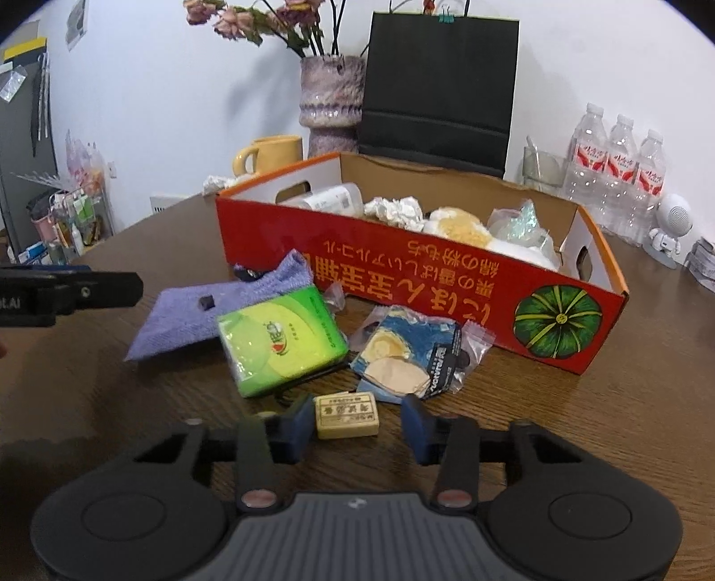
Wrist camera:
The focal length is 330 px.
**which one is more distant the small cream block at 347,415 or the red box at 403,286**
the red box

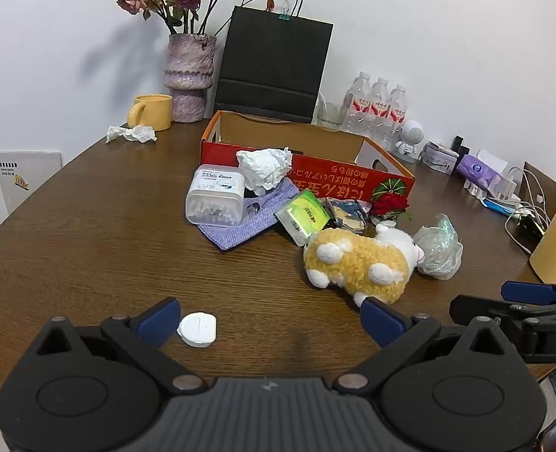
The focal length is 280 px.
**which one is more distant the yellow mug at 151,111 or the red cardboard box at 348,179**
the yellow mug

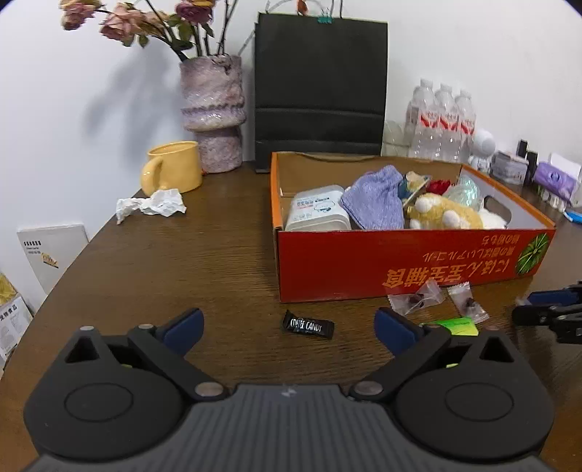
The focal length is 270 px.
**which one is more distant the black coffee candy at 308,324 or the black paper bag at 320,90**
the black paper bag

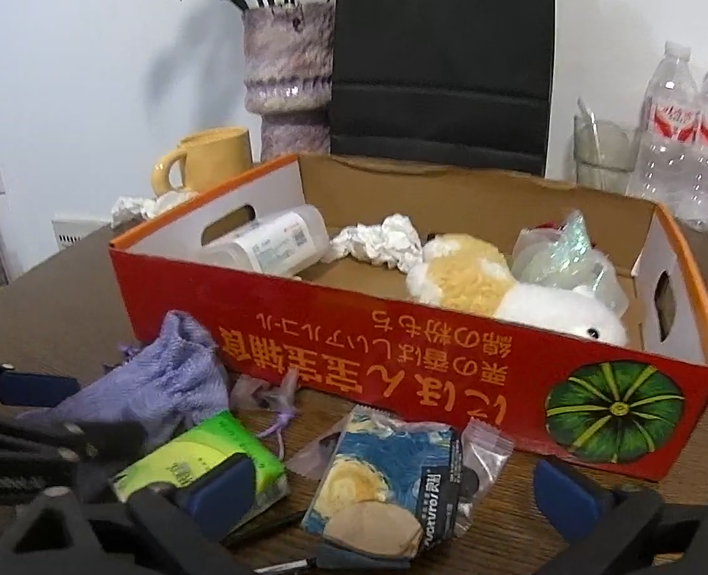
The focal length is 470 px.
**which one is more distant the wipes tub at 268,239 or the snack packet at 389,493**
the wipes tub

